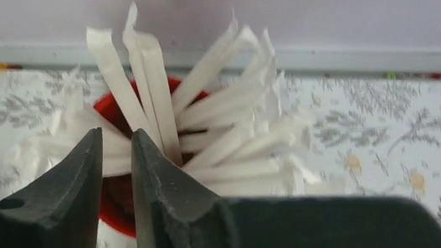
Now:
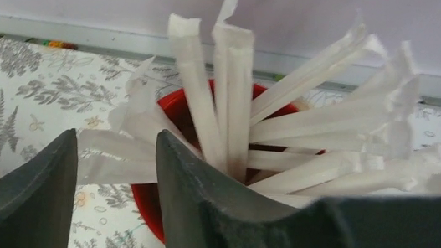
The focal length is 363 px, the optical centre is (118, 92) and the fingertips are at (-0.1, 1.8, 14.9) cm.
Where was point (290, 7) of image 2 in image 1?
[203, 8]
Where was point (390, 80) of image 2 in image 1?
[261, 60]
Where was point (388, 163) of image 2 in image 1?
[271, 126]
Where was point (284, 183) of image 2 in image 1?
[208, 158]
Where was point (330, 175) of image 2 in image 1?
[237, 144]
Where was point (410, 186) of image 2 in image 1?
[291, 142]
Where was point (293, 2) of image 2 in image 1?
[203, 3]
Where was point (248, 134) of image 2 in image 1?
[174, 123]
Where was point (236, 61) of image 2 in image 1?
[149, 61]
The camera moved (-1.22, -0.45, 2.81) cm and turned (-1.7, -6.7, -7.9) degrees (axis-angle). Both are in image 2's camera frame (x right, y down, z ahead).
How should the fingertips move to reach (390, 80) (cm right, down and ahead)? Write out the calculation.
In image 1: (261, 60)
Lens distortion: small
Corrected for the turn = (261, 60) rotated by (1.7, 6.7, 7.9) degrees = (317, 71)
Shift in x = 317 - 390 = -73 px
Pixels from centre = 317 - 118 = 199 px
Depth = (focal length × move right - pixels from centre × move ahead) / shift = (363 × (-1.22) - 199 × 2.81) / (-73) = (-442.86 - 559.19) / (-73) = -1002.05 / (-73) = 13.7 cm
Right of the camera = (x - centre x) × depth / focal length = (390 - 118) × 13.7 / 363 = 10.3 cm
Down from the camera = (y - centre y) × depth / focal length = (80 - 92) × 13.7 / 363 = -0.5 cm
From the fingertips = (right, down, depth) - fingertips = (10.3, -0.5, 13.7) - (-0.1, 1.8, 14.9) = (10.4, -2.3, -1.2) cm
Would the fingertips close on that exact spot? no
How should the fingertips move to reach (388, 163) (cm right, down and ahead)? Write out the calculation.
In image 1: (271, 126)
Lens distortion: small
Corrected for the turn = (271, 126) rotated by (1.7, 6.7, 7.9) degrees = (317, 142)
Shift in x = 317 - 388 = -71 px
Pixels from centre = 317 - 118 = 199 px
Depth = (focal length × move right - pixels from centre × move ahead) / shift = (363 × (-1.22) - 199 × 2.81) / (-71) = (-442.86 - 559.19) / (-71) = -1002.05 / (-71) = 14.1 cm
Right of the camera ≈ 10.7 cm
Down from the camera ≈ 2.8 cm
From the fingertips = (right, down, depth) - fingertips = (10.7, 2.8, 14.1) - (-0.1, 1.8, 14.9) = (10.8, 1.0, -0.8) cm
Would the fingertips close on that exact spot? no
